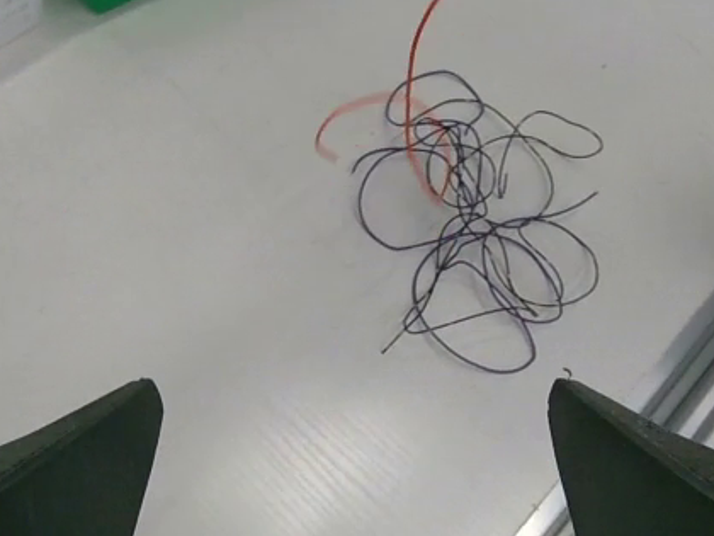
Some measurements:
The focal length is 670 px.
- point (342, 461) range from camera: 0.40 m
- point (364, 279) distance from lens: 0.45 m
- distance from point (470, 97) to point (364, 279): 0.18 m
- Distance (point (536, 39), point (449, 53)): 0.08 m
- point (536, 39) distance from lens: 0.56 m
